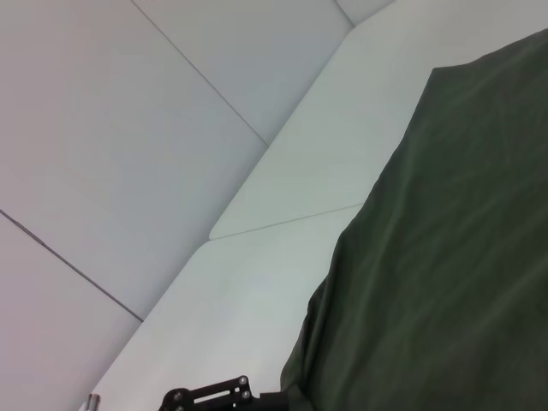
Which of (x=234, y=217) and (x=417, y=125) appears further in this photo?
(x=234, y=217)

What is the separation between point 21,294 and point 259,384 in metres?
0.441

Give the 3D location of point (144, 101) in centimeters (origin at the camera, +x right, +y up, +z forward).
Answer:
(-22.5, 18.0, 87.3)

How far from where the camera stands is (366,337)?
1.252 feet

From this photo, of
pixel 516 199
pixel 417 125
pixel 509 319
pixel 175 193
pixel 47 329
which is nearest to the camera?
pixel 509 319

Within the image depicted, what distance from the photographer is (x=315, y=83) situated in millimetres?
1068

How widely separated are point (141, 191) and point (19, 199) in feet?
0.595

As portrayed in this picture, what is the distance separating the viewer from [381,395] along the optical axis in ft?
1.092

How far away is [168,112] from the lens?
898mm

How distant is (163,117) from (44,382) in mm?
448

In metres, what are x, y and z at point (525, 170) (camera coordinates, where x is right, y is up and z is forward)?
(0.184, 0.028, 0.392)

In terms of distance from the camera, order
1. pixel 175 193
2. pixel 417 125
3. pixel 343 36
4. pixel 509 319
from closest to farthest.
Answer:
pixel 509 319 < pixel 417 125 < pixel 175 193 < pixel 343 36

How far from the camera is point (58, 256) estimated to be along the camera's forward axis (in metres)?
0.767

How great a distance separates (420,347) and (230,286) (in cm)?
34.5

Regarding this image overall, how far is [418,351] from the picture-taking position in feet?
1.107

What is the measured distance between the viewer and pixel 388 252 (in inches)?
17.23

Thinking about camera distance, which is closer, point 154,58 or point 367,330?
point 367,330

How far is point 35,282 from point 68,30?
38.5 centimetres

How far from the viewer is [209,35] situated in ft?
3.153

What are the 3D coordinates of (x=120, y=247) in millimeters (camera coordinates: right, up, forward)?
(-250, -62, 822)

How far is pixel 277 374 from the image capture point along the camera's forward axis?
1.448ft

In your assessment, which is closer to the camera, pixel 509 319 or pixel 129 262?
pixel 509 319

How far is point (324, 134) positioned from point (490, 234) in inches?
18.08
